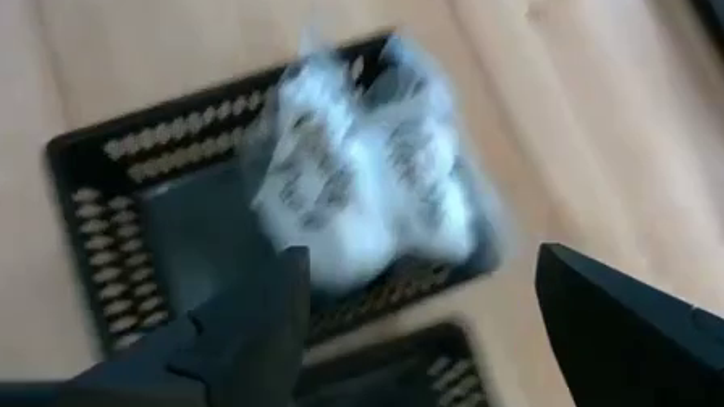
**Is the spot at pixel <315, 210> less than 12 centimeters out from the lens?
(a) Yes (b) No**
(b) No

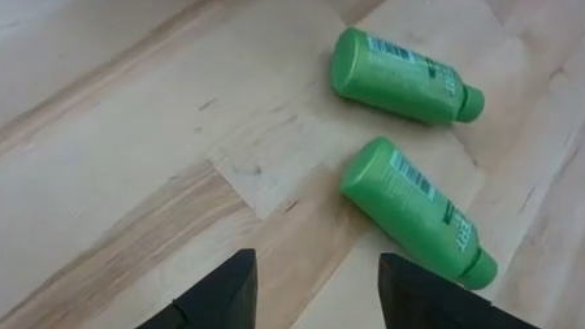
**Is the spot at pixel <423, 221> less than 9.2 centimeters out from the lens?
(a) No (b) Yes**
(a) No

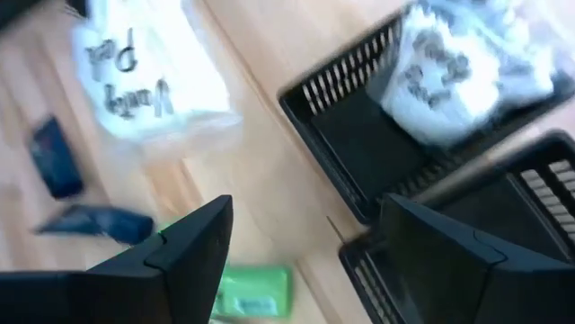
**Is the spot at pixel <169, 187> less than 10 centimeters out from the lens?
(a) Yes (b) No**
(b) No

